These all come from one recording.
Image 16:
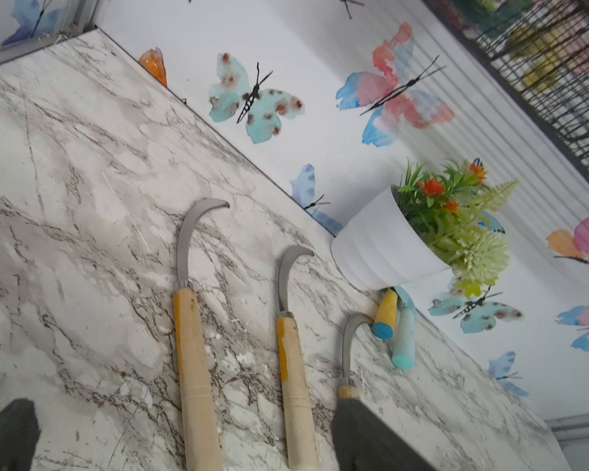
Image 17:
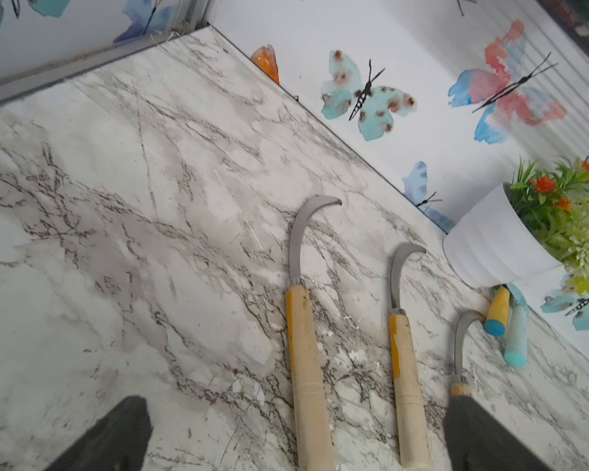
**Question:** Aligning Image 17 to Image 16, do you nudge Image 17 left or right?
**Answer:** Left.

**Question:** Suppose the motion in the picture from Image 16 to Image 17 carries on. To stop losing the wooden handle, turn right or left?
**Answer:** Right.

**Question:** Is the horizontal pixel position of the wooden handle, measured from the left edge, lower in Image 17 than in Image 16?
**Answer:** No.

